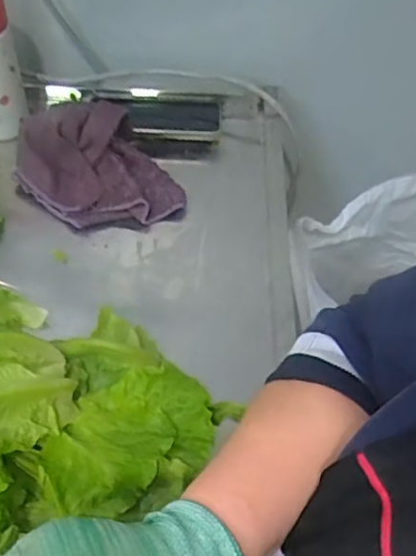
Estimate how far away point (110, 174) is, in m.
0.61
